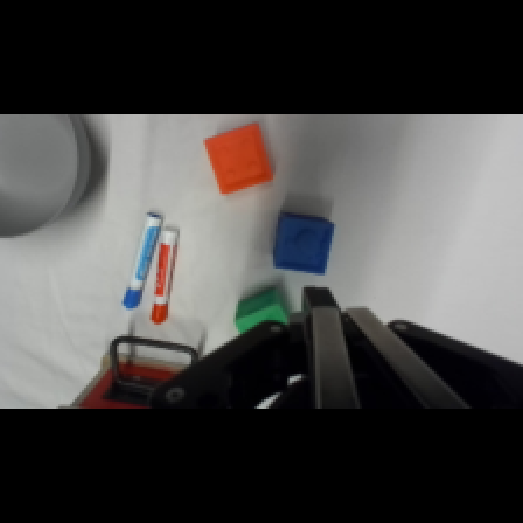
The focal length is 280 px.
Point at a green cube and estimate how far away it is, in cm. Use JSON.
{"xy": [269, 307], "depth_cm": 30.5}
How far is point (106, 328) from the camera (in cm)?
37.1
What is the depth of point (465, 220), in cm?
32.7
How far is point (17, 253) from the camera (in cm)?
34.9
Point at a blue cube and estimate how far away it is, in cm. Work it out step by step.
Position in the image: (304, 243)
Edge pixels: (276, 239), (329, 248)
Span in the image = sqrt((329 - 276)^2 + (248 - 239)^2) = 54 px
Physical span ≈ 5.4 cm
Depth = focal length * physical span / span in the image = 280 * 5.4 / 54 = 28.0 cm
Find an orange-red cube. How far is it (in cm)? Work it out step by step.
Position in the image: (239, 159)
Edge pixels: (212, 167), (264, 152)
Span in the image = sqrt((264 - 212)^2 + (167 - 152)^2) = 54 px
Physical span ≈ 5.2 cm
Depth = focal length * physical span / span in the image = 280 * 5.2 / 54 = 27.0 cm
